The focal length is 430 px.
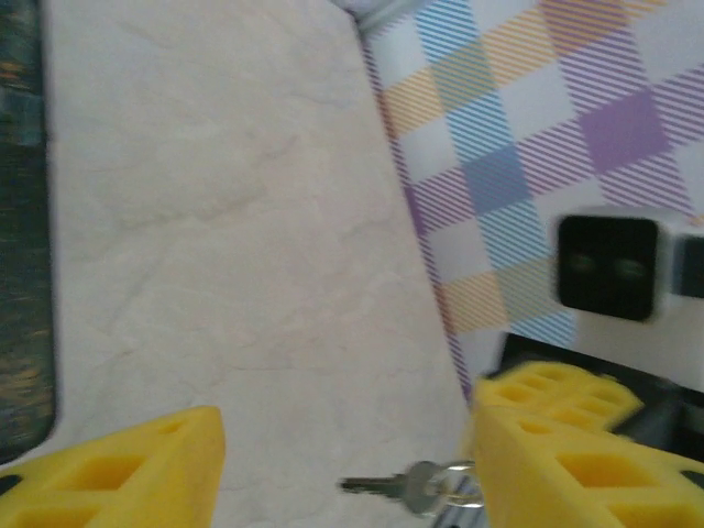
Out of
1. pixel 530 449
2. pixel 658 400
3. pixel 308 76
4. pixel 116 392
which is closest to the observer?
pixel 530 449

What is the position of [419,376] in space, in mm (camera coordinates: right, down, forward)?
(95, 143, 555)

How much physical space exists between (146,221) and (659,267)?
290mm

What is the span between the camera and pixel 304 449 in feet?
1.177

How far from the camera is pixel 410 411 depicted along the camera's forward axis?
0.514 m

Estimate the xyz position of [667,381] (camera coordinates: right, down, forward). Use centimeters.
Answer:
(11.6, 4.2, 15.4)

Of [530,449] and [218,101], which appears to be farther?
[218,101]

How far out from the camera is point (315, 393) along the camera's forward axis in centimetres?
38.9

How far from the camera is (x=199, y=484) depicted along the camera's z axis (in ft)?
0.262

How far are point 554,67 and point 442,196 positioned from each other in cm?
24.2

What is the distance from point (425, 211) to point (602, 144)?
273 millimetres

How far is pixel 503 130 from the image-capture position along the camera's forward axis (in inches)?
25.84

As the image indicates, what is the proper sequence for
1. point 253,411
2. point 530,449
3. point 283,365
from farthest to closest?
point 283,365
point 253,411
point 530,449

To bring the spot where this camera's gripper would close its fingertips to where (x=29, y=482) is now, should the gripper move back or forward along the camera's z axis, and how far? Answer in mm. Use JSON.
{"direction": "back", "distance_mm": 31}

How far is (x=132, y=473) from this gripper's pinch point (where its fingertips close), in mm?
43

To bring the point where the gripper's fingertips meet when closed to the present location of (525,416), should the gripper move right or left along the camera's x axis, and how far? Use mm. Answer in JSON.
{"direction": "right", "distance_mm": 34}

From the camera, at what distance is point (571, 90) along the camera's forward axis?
60.2 centimetres

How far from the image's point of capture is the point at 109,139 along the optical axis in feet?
0.948

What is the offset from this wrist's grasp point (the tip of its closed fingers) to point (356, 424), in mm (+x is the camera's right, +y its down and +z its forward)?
(10, 121, 332)

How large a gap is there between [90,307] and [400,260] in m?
0.417

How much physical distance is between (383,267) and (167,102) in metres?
0.316

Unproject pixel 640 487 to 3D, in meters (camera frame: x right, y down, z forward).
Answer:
(0.042, 0.031, 0.060)

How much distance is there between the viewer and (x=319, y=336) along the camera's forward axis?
41.4 centimetres

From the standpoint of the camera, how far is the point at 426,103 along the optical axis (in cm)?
71.7

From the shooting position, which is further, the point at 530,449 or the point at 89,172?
the point at 89,172

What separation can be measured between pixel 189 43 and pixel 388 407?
1.348 ft

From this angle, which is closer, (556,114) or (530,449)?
(530,449)
